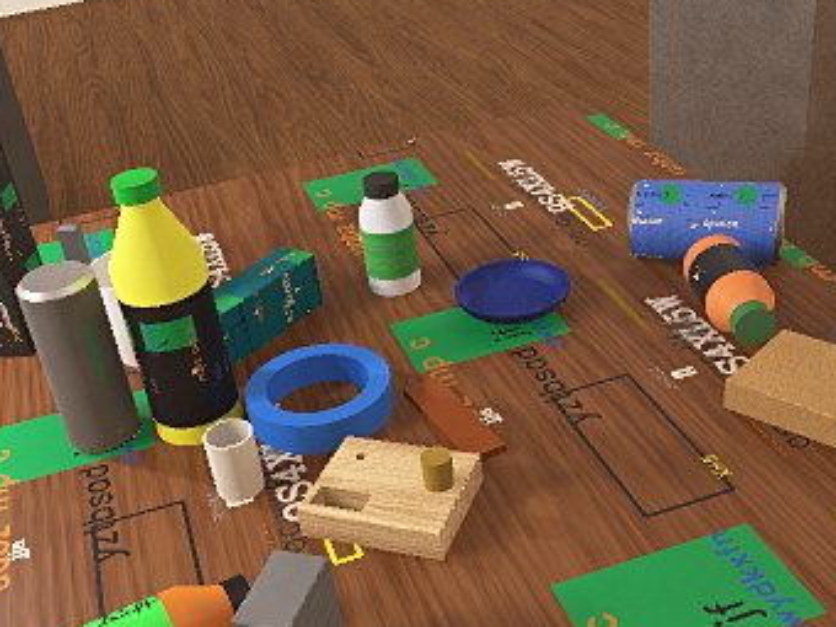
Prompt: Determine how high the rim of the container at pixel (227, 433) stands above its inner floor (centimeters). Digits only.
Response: 3.7

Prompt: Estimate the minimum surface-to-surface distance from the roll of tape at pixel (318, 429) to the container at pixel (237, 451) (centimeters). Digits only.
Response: 2.7

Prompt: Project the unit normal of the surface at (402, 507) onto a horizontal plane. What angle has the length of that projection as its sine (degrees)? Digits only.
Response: 0

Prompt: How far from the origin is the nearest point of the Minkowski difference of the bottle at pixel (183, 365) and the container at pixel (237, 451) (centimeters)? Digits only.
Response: 4.7

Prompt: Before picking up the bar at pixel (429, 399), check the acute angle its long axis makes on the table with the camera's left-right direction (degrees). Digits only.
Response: 64

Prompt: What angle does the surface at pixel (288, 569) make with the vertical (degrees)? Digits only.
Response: 90

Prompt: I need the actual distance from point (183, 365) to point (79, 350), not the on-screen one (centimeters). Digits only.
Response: 7.0

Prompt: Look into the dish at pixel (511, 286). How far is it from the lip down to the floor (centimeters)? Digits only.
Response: 1.2

